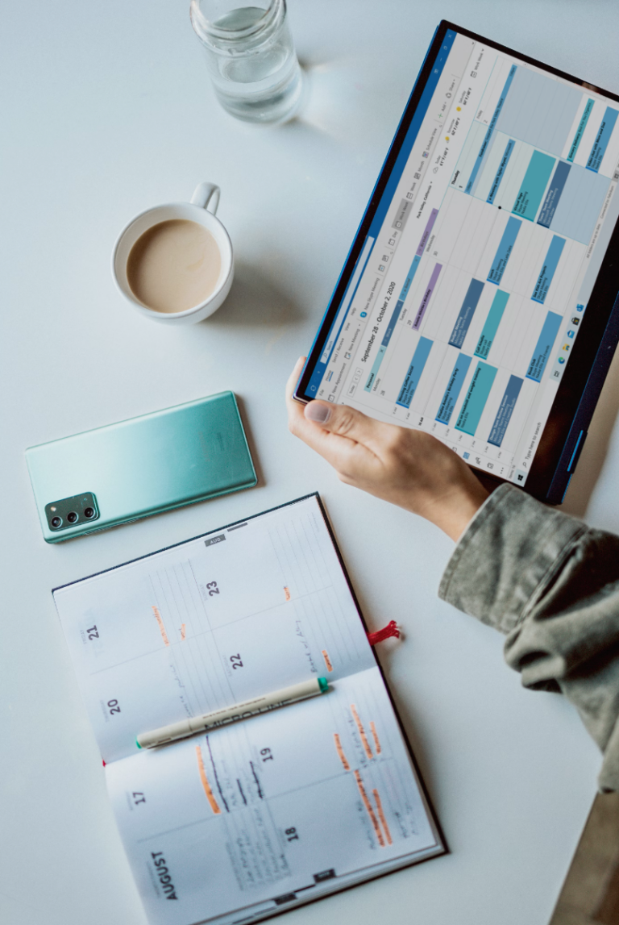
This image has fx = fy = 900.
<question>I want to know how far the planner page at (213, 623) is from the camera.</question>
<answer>65.1 centimetres</answer>
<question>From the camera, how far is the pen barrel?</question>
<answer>63.8 centimetres</answer>
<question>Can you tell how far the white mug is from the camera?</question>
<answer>64.9 centimetres</answer>
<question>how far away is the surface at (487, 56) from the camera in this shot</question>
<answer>63.6 centimetres</answer>
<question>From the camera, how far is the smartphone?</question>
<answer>66.8 centimetres</answer>
